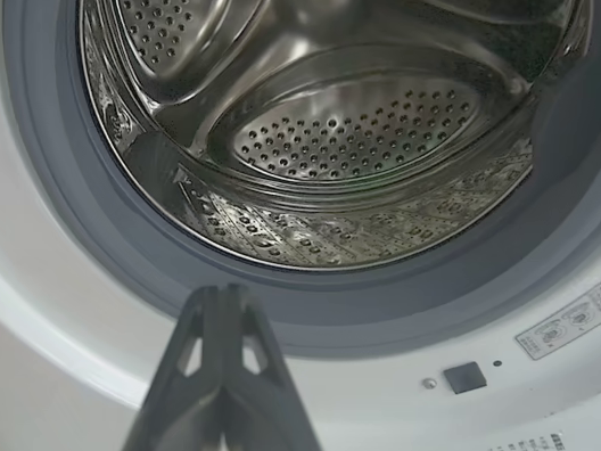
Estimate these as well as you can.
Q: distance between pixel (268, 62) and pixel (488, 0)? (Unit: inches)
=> 9.5
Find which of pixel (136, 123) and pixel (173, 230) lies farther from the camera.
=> pixel (136, 123)
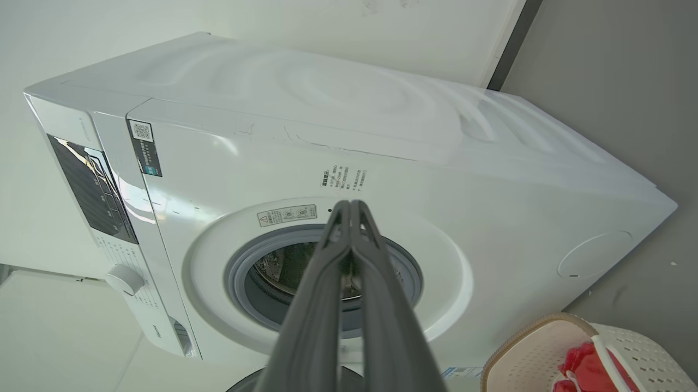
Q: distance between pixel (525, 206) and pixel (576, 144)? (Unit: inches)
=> 10.6
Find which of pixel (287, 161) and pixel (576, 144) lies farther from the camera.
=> pixel (576, 144)
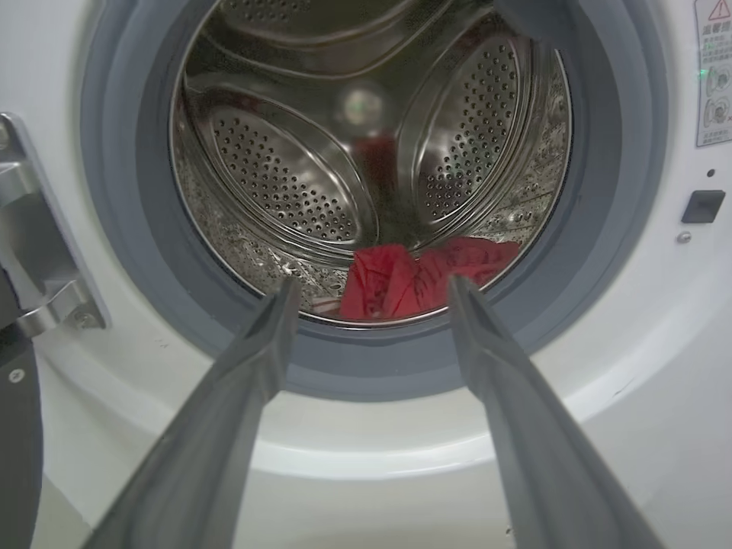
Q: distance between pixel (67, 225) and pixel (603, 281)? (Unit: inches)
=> 13.7
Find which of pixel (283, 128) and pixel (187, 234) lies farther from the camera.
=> pixel (283, 128)
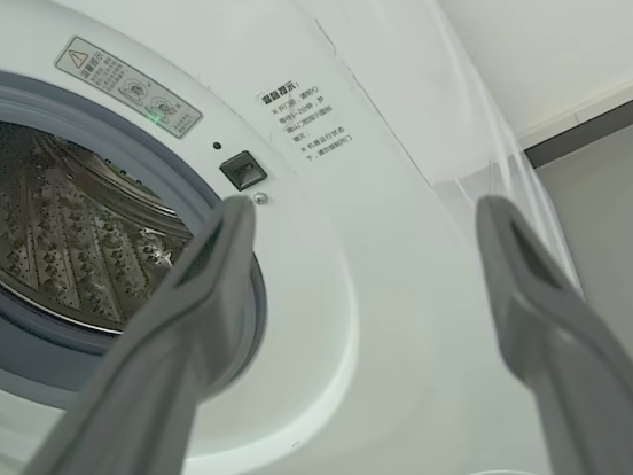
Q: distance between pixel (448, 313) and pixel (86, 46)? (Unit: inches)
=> 11.0
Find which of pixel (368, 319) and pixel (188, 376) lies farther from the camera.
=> pixel (368, 319)
